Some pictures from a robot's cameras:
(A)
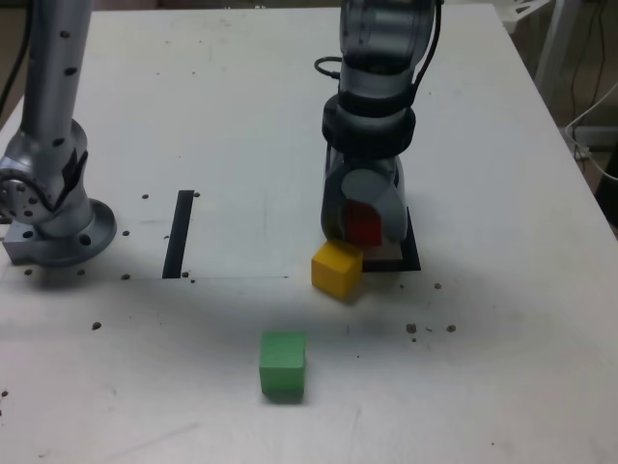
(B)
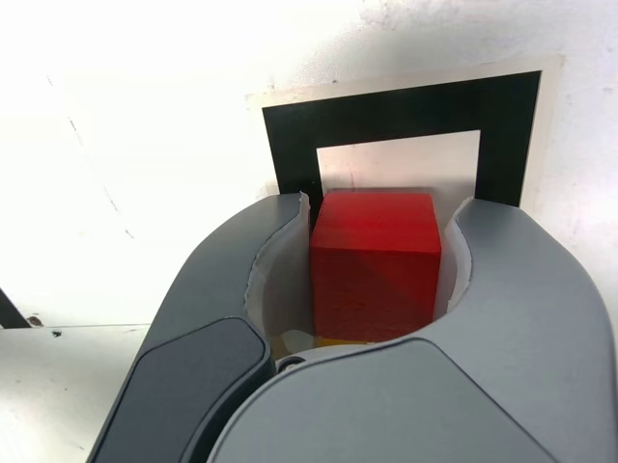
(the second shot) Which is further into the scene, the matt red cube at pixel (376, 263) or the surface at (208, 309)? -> the matt red cube at pixel (376, 263)
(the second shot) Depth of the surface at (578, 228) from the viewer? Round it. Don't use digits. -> sixteen centimetres
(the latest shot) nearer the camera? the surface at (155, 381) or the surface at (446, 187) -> the surface at (155, 381)
